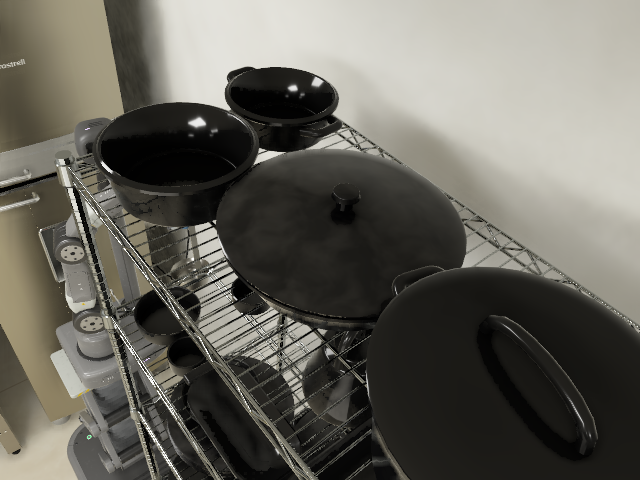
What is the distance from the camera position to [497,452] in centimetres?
40.0

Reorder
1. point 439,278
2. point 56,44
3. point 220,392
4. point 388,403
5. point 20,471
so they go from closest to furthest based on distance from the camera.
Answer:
point 388,403, point 439,278, point 220,392, point 56,44, point 20,471

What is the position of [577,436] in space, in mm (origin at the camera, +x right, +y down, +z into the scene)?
(193, 147, 405)

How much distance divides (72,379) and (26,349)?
1.796 feet

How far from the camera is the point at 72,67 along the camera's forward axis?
5.176ft

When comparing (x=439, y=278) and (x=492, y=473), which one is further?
(x=439, y=278)

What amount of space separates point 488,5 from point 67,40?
1215mm

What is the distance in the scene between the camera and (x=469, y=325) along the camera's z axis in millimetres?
486

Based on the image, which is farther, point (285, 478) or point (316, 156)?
point (285, 478)

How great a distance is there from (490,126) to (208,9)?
3.084 feet

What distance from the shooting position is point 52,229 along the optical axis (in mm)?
1924

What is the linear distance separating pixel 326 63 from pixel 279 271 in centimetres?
71.4

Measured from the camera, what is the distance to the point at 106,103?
1.721m

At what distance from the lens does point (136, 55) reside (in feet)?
6.681

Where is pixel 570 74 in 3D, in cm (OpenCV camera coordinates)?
(35.3, -23.3, 76.2)

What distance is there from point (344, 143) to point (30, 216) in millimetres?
1141

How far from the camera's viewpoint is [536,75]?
803mm

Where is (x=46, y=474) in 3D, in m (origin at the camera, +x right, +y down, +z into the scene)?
(-1.188, 1.018, 2.349)

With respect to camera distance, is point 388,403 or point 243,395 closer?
point 388,403

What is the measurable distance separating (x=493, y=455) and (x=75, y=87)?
5.289 feet

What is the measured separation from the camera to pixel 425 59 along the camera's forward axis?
956 millimetres

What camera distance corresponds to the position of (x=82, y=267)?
1439 millimetres

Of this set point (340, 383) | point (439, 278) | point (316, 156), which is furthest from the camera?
point (340, 383)
